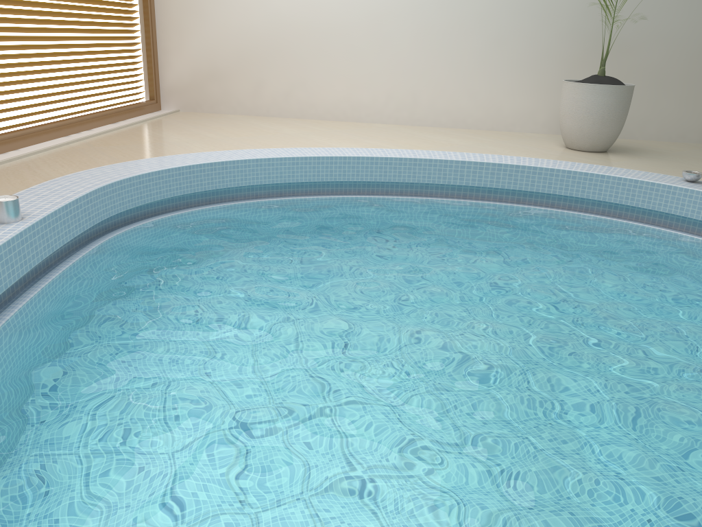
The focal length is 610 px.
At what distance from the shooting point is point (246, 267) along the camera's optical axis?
11.1 feet

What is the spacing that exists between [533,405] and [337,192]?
3078 mm

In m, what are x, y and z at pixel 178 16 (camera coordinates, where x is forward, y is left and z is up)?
(7.03, 1.99, 2.85)

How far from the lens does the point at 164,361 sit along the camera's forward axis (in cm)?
240

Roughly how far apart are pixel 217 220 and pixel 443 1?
4058mm

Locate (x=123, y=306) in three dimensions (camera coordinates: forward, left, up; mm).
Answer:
(2844, 1063, -200)

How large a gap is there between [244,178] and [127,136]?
1.75m

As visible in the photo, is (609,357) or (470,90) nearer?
(609,357)

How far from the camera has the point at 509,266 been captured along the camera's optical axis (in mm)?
3578

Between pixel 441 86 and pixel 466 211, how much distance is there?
2.80 metres

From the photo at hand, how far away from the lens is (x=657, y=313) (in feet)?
9.97

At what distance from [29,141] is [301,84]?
3181mm

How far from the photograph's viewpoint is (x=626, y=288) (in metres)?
3.34

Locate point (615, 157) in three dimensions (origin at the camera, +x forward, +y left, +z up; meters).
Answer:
(5.74, -2.50, 1.00)

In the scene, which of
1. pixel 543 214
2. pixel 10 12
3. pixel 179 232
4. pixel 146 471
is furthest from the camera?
pixel 10 12

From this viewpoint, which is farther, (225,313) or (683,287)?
(683,287)

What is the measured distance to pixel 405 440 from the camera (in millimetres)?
1993

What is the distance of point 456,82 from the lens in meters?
6.92

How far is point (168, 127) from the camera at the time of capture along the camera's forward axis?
619 cm

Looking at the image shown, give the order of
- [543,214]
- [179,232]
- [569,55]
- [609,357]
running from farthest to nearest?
[569,55] > [543,214] > [179,232] > [609,357]

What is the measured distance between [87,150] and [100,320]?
2716 mm

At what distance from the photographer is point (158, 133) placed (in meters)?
5.85
